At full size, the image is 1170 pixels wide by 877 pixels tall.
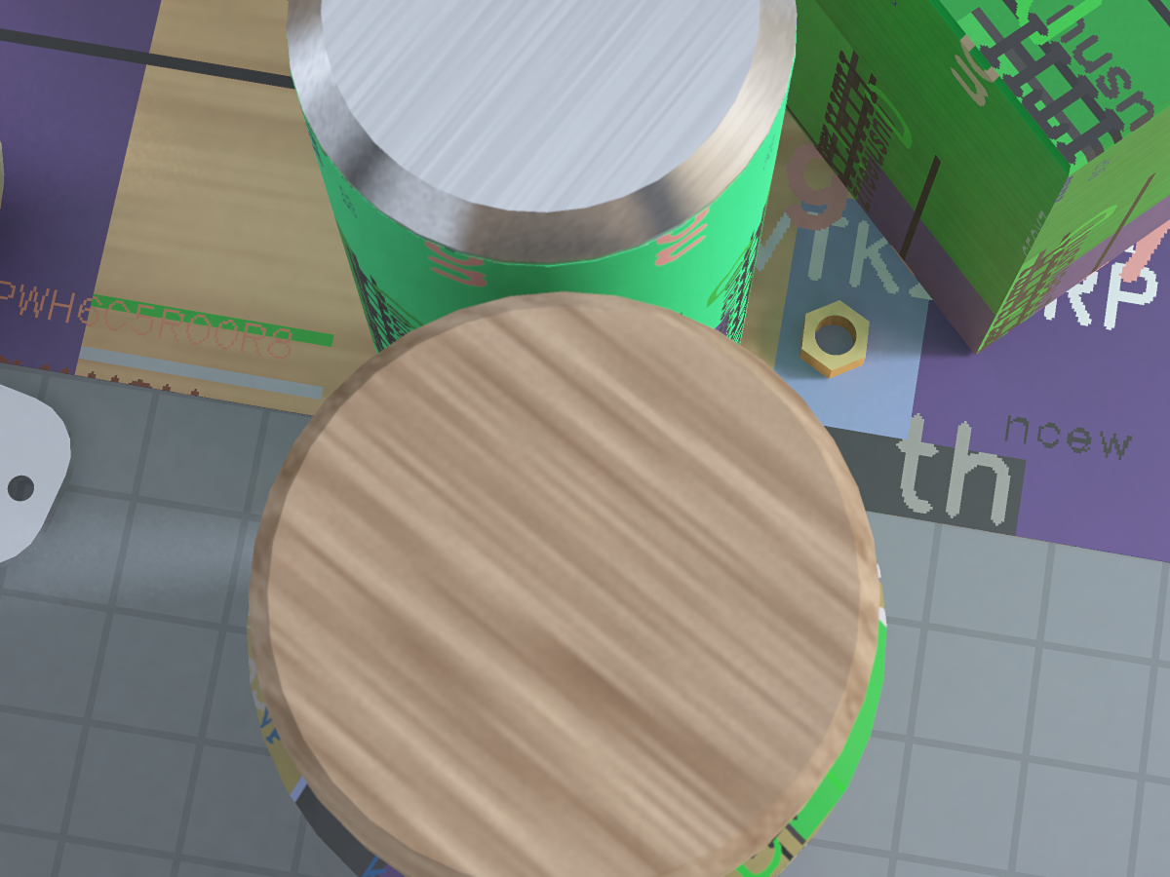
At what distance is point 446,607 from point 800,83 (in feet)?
0.570

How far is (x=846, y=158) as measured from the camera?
393 millimetres

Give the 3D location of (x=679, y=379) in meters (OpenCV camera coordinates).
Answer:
(0.009, -0.005, 0.242)

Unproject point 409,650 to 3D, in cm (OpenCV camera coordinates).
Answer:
(-1.6, 1.9, 23.6)

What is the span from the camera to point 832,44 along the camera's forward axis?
0.366m

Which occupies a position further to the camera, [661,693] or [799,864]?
[799,864]

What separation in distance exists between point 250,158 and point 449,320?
0.168m

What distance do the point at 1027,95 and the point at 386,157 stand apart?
0.307 ft

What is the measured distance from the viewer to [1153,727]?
0.384 meters

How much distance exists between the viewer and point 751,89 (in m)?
0.266

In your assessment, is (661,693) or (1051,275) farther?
(1051,275)

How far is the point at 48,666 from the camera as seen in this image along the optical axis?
387 millimetres

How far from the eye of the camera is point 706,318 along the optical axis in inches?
12.26

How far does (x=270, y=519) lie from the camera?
240 millimetres

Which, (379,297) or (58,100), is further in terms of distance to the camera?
(58,100)

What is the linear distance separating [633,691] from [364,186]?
0.208 feet

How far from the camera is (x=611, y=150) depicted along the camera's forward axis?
0.263 m
